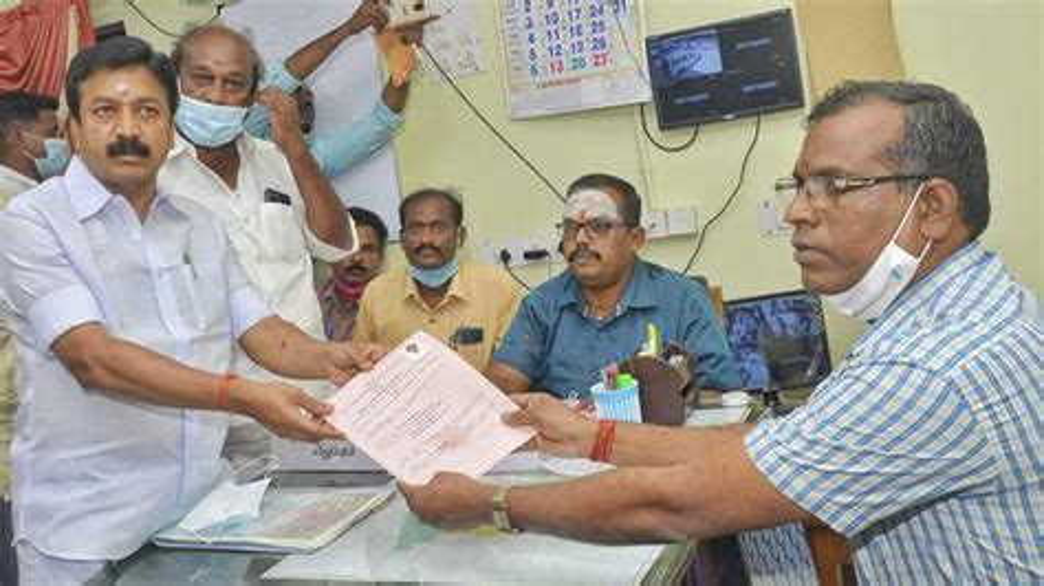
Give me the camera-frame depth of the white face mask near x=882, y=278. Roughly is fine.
Its depth is about 1.7 meters.
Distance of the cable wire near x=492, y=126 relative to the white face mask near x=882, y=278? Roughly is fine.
I'd say 1.8 meters.
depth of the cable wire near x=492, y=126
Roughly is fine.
3.4 meters or so.
